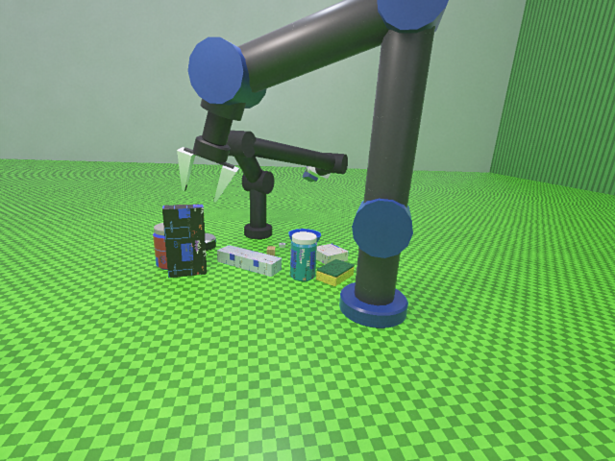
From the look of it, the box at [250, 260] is 0.83 metres from the camera.
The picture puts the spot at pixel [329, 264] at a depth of 0.83 metres.
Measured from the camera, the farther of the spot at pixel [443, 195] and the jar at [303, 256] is the spot at pixel [443, 195].
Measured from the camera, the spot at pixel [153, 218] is 1.27 metres away.
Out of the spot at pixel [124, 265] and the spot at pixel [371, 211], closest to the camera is the spot at pixel [371, 211].
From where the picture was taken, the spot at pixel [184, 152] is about 0.66 metres away.
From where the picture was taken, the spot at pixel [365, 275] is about 0.63 metres away.
